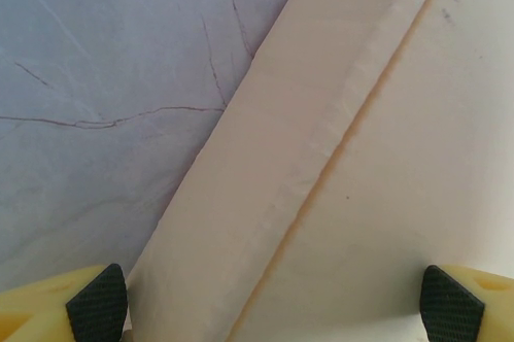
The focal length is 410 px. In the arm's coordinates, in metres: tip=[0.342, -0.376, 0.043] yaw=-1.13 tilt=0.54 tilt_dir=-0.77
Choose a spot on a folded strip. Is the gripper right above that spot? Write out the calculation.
Folded strip: at (286, 151)
Spot straight below the gripper: (272, 286)
Gap right in the image ≈ -0.004 m
Gap up in the image ≈ 0.036 m
Image right, in the arm's axes = (cos(yaw), sin(yaw)) = (cos(-1.13), sin(-1.13)) = (0.427, -0.904)
Image up, in the arm's axes = (-sin(yaw), cos(yaw)) = (0.904, 0.427)
Move = gap right × image right + gap up × image up = -0.004 × (0.427, -0.904) + 0.036 × (0.904, 0.427) = (0.031, 0.019) m
Goal = tip + move = (0.342, -0.376) + (0.031, 0.019) = (0.373, -0.357) m
Length of the move = √(0.031² + 0.019²) = 0.036 m
Lined up (within 0.02 m)? 0.036 ≥ 0.02, so no
